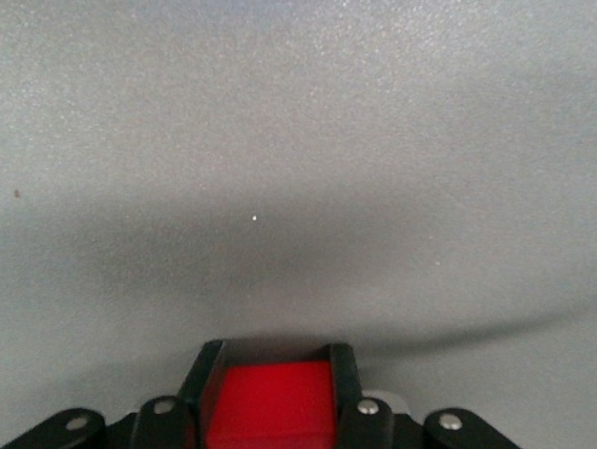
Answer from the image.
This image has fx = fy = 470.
Q: How far is the red cube located at <268, 430> from the spot at <485, 366> in centimeters? No need to be exact.
A: 8
Q: From the camera, how far is the red cube located at <268, 430> in centimeters? No need to be exact.
A: 13
Q: camera to the spot at <93, 104> distance pls
Give it in centimeters. No need to be exact.
A: 14
